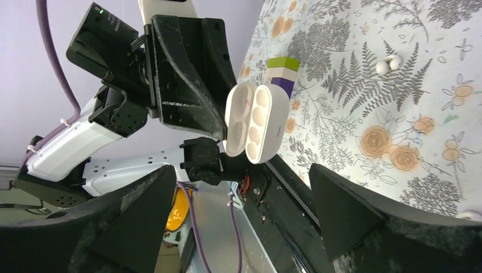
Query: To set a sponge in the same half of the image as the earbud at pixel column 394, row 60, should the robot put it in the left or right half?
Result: right
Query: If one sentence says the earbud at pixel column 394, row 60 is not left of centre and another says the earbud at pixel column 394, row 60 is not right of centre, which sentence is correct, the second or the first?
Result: the first
